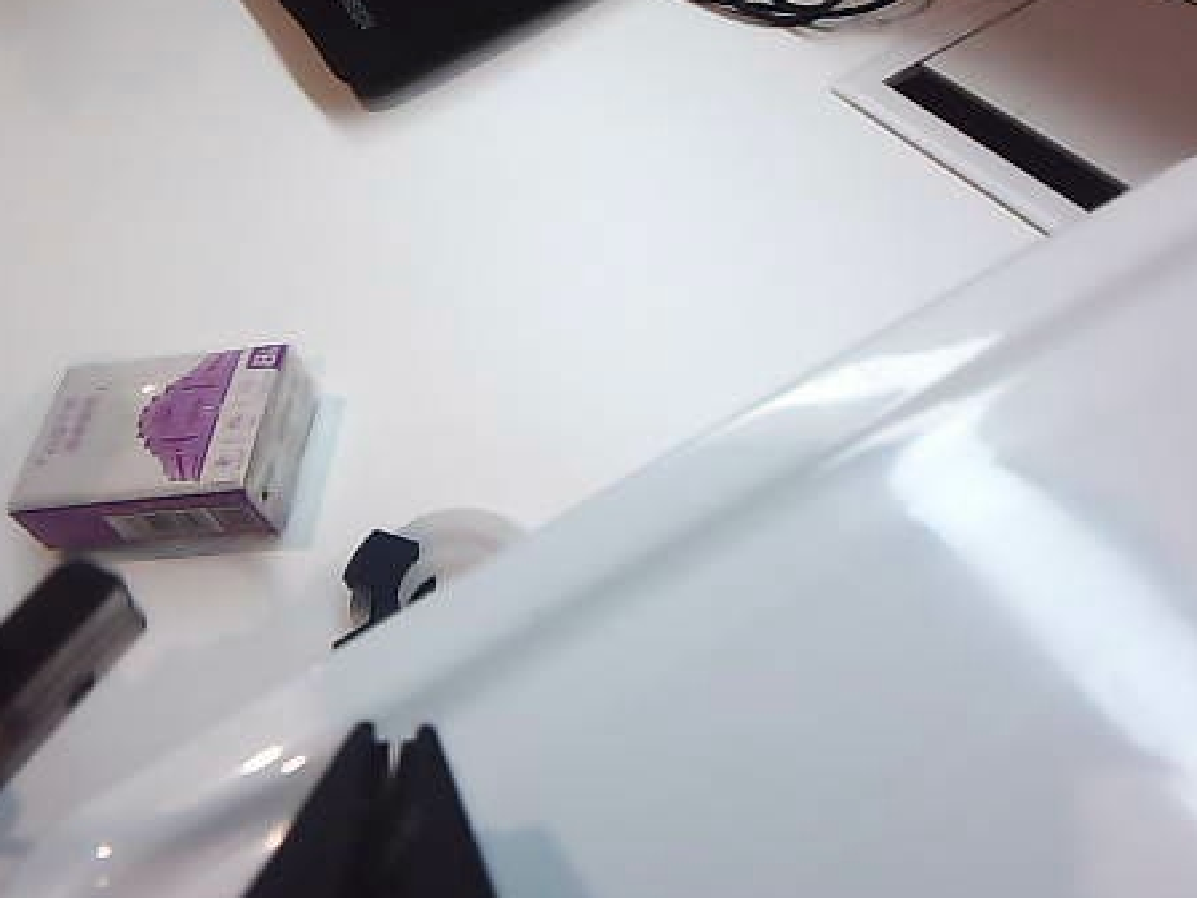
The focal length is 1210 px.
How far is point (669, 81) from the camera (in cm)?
45.7
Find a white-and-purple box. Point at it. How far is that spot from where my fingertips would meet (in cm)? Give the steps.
Where the fingertips would meet: at (398, 776), depth ≈ 9.6 cm
White-and-purple box: at (172, 447), depth ≈ 34.7 cm
Forward = object depth - fingertip depth = 34.7 - 9.6 = 25.1 cm
Right of the fingertips ≈ -8.8 cm
Down from the fingertips ≈ 0.4 cm
Straight-line distance = sqrt(forward^2 + right^2 + down^2) = sqrt(25.1^2 + (-8.8)^2 + 0.4^2) = 26.6 cm
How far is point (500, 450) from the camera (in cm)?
35.3
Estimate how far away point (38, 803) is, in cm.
31.0
